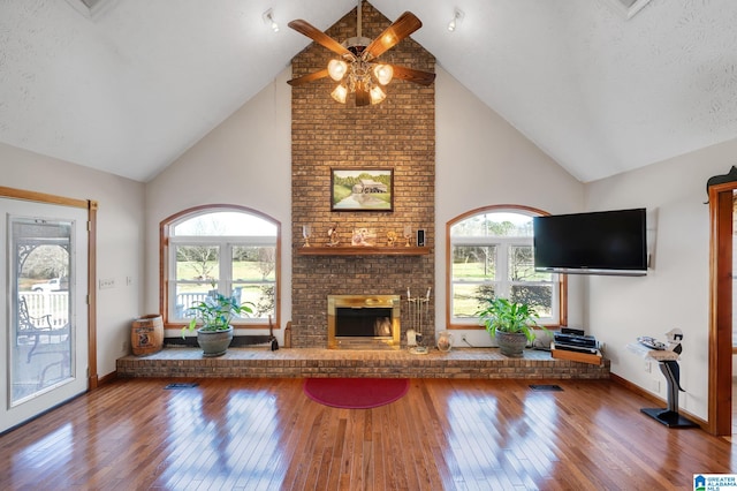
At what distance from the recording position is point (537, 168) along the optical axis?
4.44 m

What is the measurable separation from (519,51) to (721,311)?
300cm

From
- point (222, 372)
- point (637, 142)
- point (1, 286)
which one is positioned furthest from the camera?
point (222, 372)

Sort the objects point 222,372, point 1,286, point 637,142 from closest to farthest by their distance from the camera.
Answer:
point 1,286
point 637,142
point 222,372

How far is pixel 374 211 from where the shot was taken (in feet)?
14.6

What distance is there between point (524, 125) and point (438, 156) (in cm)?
117

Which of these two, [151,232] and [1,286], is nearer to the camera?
[1,286]

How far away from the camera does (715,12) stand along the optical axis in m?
2.01

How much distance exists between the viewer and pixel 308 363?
3.98 meters

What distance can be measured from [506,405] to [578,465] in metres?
0.94

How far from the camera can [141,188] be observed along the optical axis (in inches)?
176

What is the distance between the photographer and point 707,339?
9.27 feet

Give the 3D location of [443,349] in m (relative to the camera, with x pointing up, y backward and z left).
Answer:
(-1.41, -4.29, -1.02)

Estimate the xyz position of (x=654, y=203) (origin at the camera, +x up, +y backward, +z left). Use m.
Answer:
(0.45, -3.37, -3.04)

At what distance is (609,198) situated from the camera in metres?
3.99

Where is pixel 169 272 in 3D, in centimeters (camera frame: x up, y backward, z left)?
(-39, -460, 287)

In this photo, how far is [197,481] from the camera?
2.17 meters

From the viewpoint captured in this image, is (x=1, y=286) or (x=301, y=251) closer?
(x=1, y=286)

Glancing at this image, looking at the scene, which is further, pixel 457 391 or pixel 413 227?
pixel 413 227

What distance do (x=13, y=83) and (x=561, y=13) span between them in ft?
14.7

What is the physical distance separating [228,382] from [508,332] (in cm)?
353

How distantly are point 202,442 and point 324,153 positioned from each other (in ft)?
11.5

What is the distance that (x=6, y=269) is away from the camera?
2783 millimetres
